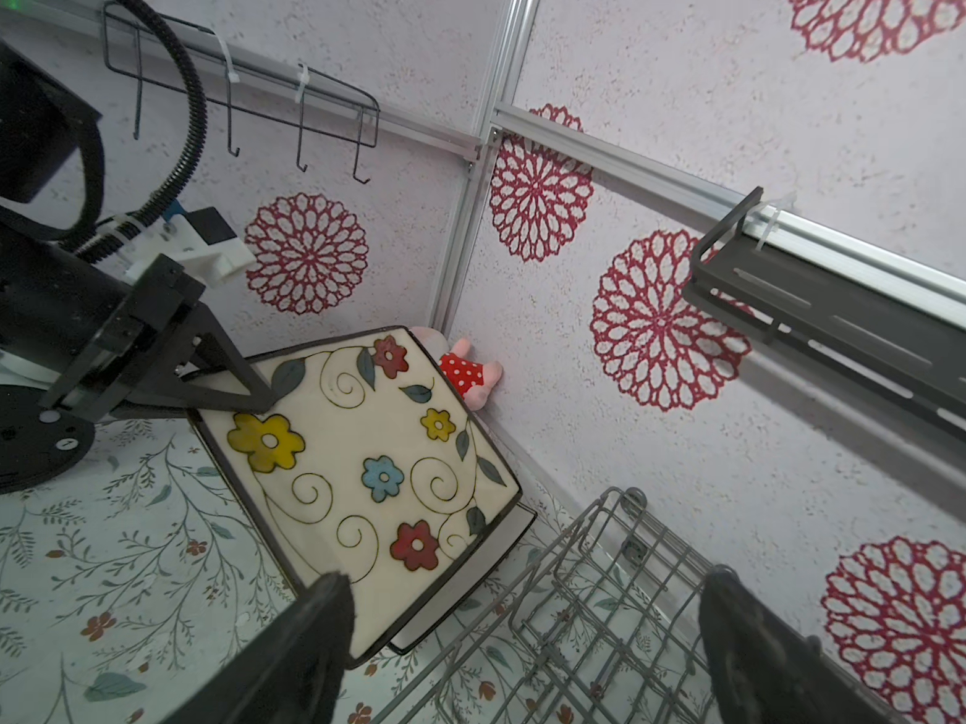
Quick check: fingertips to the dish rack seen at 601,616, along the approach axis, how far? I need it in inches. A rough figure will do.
Around 9 inches forward.

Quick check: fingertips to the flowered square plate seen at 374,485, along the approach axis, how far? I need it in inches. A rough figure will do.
Around 7 inches forward.

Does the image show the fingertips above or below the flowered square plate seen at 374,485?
The fingertips appear below the flowered square plate seen at 374,485 in the image.

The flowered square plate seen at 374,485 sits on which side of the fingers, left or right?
I'd say left.

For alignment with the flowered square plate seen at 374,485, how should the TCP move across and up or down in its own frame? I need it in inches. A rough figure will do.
It's 5 inches left and 5 inches down.

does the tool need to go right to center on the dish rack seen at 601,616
yep

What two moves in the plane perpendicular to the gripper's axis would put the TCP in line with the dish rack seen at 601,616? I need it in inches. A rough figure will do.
It's 3 inches right and 14 inches down in the gripper's frame.

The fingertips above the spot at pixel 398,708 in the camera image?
Yep.

